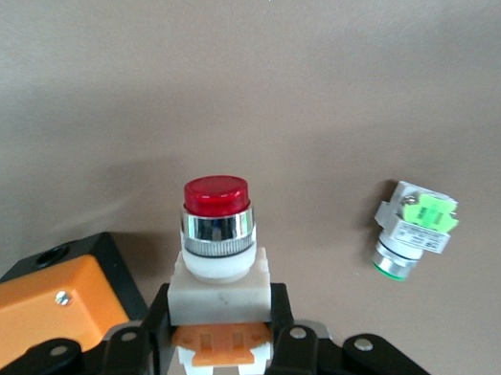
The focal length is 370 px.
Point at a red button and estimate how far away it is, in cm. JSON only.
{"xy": [211, 195], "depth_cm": 12.5}
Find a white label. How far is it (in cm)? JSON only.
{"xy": [418, 236], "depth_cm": 23.4}
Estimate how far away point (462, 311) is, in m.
0.290
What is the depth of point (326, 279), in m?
0.274
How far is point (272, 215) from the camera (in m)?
0.256
